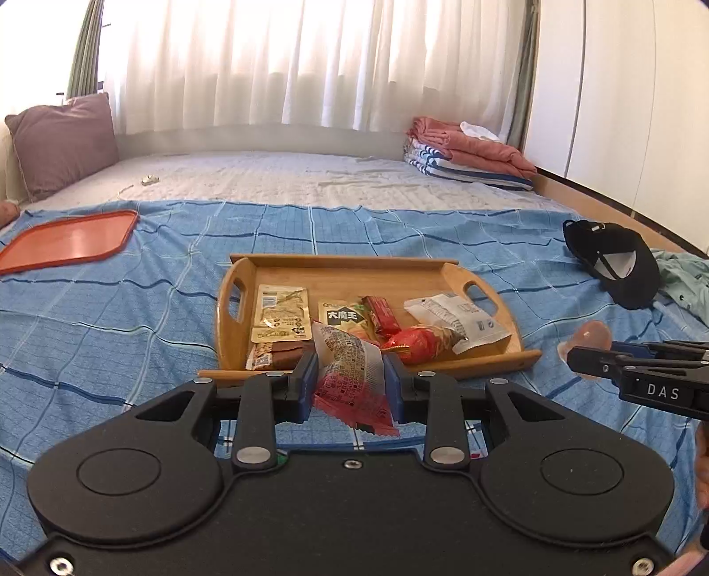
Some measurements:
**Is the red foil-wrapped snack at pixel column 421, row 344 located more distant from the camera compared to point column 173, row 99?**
no

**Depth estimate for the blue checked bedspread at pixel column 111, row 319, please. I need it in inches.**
about 13.3 inches

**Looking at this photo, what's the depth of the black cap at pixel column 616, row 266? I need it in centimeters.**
about 65.1 centimeters

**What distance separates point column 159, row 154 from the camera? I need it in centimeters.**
about 137.9 centimeters

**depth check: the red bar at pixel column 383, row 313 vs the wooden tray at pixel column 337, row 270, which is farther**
the wooden tray

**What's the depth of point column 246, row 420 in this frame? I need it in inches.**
about 2.9 inches

